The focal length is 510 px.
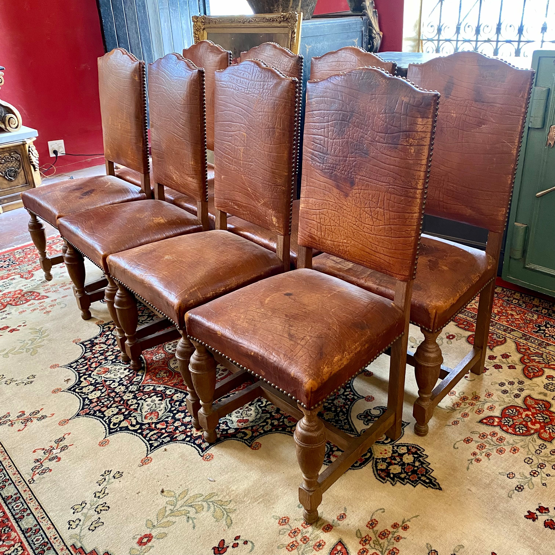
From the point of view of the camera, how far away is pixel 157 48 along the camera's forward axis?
4188 millimetres

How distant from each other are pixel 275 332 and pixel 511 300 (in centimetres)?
150

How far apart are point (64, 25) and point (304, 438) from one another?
4139 millimetres

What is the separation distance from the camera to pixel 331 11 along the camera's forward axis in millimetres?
3455

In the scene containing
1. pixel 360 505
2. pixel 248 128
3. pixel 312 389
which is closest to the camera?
pixel 312 389

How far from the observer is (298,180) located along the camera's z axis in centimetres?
304

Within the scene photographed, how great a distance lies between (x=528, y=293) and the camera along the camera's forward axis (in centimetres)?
233

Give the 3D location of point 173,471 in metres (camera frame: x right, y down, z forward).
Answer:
(-0.31, 0.57, 1.48)

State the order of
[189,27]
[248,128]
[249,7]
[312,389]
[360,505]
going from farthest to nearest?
[189,27]
[249,7]
[248,128]
[360,505]
[312,389]

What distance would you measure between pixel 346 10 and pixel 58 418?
3042mm

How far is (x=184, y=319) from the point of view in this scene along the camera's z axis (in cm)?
147

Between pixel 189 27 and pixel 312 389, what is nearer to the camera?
pixel 312 389

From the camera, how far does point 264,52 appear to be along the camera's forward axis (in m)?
2.11

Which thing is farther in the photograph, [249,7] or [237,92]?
[249,7]

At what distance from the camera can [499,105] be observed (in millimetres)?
1454

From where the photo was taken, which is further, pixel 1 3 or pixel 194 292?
pixel 1 3

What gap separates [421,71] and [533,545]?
138 centimetres

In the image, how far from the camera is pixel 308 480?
125cm

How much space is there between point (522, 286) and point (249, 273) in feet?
4.51

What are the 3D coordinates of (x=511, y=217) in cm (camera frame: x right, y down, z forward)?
(103, -26, 221)

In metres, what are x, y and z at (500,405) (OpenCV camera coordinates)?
(0.74, 0.43, 1.67)

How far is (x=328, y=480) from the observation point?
1.31 metres

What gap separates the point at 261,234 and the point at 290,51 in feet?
3.15
